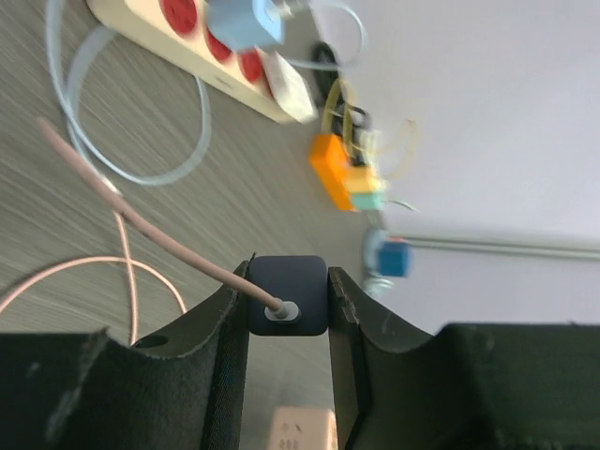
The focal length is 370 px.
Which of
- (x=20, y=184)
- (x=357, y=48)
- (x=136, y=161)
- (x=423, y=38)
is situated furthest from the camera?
(x=357, y=48)

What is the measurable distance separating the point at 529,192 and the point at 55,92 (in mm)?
804

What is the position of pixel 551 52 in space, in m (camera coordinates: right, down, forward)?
(0.339, -0.235, 0.492)

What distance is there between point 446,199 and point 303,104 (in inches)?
22.20

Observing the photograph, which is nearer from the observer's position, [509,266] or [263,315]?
[263,315]

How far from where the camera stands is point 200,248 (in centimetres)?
33.0

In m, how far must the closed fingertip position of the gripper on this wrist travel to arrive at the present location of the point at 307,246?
0.38

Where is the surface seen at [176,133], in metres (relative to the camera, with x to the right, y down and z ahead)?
(-0.101, -0.076, 0.298)

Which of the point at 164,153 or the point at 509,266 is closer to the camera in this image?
the point at 164,153

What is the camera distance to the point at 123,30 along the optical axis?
0.794 feet

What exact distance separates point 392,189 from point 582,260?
0.47m

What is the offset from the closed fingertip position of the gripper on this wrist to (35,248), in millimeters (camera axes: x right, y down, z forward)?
(-147, -6, 57)

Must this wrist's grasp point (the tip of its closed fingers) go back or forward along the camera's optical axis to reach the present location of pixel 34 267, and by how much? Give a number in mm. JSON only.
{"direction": "forward", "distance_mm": 57}

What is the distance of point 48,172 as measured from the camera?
8.29 inches

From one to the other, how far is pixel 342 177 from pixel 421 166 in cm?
27.9

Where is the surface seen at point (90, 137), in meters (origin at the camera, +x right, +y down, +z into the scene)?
(-0.134, -0.057, 0.232)

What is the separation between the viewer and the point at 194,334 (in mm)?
80

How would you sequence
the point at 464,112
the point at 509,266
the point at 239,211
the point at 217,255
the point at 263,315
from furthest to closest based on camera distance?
1. the point at 509,266
2. the point at 464,112
3. the point at 239,211
4. the point at 217,255
5. the point at 263,315

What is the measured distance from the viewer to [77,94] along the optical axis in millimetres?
223

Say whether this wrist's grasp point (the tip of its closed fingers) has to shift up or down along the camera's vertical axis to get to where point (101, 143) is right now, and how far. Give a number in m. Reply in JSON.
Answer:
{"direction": "up", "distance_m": 0.073}

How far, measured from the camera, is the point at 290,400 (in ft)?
1.65

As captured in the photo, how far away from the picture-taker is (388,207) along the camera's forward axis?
926 mm

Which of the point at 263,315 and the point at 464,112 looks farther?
the point at 464,112

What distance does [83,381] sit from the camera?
0.03 m

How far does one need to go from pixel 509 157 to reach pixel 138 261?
662 mm

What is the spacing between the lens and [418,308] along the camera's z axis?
3.031 ft

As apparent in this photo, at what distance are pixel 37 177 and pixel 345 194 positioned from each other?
0.45 metres
